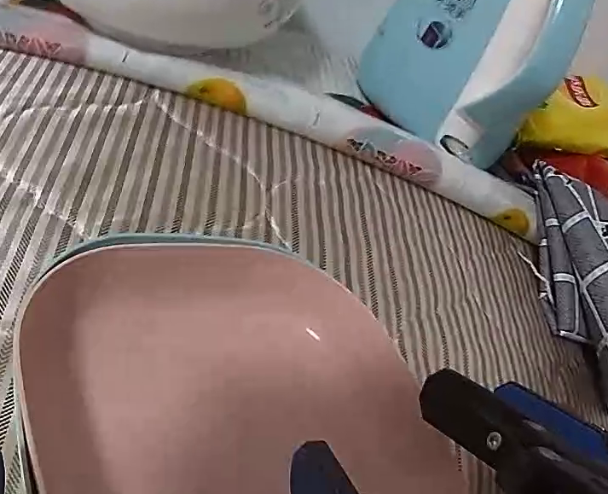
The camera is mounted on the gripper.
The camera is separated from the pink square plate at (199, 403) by 6.8 inches.
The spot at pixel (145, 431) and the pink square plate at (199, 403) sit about 0.9 inches from each other.
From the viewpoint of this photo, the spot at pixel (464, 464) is 9.4 inches away.
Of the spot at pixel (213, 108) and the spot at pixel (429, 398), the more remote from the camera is the spot at pixel (213, 108).
